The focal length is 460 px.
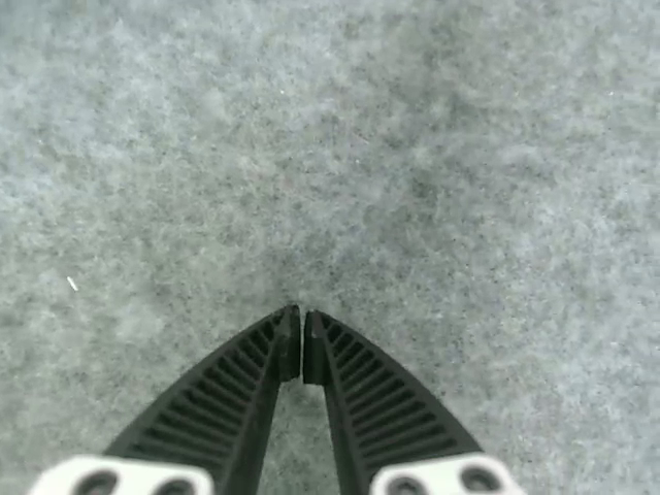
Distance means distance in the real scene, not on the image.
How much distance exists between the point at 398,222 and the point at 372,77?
0.044m

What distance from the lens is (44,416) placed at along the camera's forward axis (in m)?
0.122

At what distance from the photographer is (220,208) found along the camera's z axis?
13.1 centimetres

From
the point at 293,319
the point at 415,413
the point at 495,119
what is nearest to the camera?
the point at 415,413

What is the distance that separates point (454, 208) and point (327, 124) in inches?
1.81

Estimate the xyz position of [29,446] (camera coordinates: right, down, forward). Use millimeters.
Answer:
(-81, 52, 121)

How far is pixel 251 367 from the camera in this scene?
0.105m

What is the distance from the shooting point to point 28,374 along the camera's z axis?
12.2cm

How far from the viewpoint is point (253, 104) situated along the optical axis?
0.441 ft

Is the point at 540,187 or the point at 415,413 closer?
the point at 415,413

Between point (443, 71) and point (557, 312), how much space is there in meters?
0.083

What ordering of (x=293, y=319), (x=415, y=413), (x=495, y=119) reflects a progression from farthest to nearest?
(x=495, y=119) → (x=293, y=319) → (x=415, y=413)

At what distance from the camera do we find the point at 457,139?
0.144 metres

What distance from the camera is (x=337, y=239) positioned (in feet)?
0.446

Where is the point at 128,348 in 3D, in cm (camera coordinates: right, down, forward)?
(-5.7, 2.7, 12.6)

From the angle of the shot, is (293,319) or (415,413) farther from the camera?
(293,319)

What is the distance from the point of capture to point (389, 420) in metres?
0.090

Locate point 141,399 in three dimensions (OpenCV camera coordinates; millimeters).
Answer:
(-53, 41, 126)

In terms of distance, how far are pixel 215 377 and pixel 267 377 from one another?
1.1 centimetres

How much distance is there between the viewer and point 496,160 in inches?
5.72

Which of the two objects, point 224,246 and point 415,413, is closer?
point 415,413

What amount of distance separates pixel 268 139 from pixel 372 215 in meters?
0.037

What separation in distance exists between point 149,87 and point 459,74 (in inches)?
3.62
